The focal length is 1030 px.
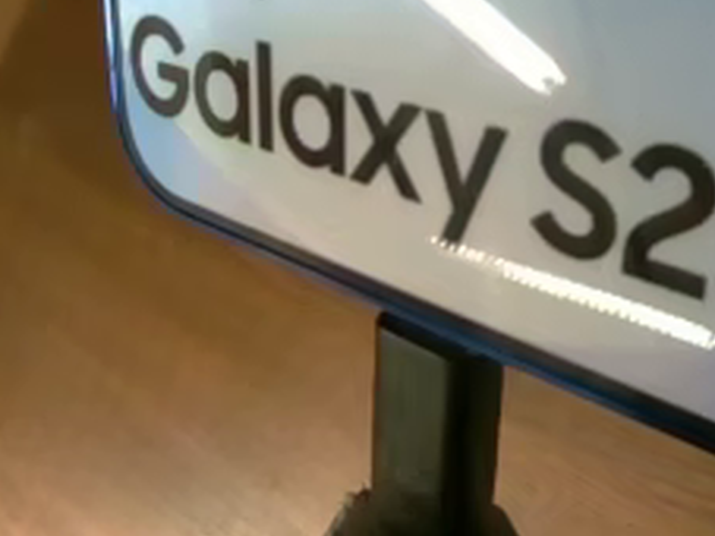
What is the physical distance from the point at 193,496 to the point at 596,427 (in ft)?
0.794

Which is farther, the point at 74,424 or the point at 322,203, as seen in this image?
the point at 74,424

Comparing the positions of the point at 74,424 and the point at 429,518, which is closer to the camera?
the point at 429,518

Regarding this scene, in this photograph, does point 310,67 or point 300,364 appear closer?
point 310,67

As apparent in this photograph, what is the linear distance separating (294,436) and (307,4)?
1.570 feet

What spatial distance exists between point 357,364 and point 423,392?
1.445 ft

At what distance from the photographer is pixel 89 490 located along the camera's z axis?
632 mm

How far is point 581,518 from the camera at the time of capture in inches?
16.98

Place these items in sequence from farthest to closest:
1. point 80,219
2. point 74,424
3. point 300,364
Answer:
point 80,219 > point 74,424 > point 300,364

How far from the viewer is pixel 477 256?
0.073 metres

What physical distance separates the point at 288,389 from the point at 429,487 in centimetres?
46.9

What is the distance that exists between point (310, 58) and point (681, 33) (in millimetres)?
30

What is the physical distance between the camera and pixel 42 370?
69.1 centimetres

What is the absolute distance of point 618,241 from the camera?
0.065m

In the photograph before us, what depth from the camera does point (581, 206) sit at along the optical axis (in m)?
0.066

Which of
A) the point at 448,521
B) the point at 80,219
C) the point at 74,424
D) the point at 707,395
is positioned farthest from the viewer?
the point at 80,219

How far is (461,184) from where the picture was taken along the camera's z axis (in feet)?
0.235

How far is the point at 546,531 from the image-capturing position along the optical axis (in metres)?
0.441

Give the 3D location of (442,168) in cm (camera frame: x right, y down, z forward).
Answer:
(0.6, -0.7, 7.2)

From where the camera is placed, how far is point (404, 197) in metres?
0.076

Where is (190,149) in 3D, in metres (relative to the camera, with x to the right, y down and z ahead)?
(-0.014, -0.010, 0.089)

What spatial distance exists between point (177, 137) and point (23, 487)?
630mm

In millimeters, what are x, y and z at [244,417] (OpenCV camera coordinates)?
(-59, 79, 568)
